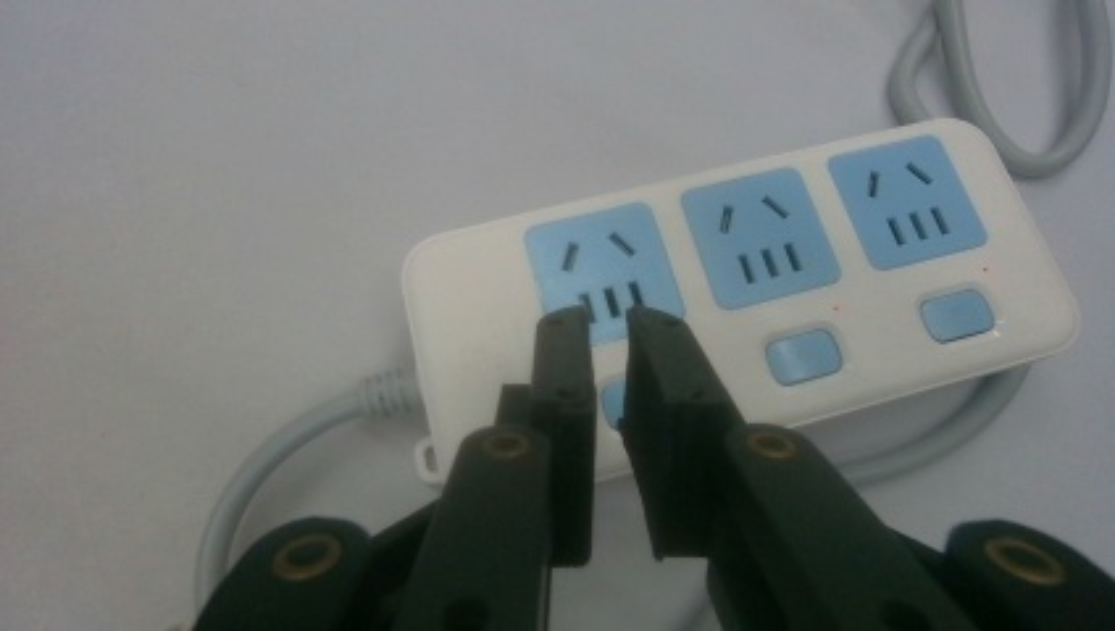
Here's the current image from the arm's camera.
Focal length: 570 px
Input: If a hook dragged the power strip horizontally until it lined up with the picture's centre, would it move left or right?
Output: Left.
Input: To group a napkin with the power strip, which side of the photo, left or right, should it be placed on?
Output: Right.
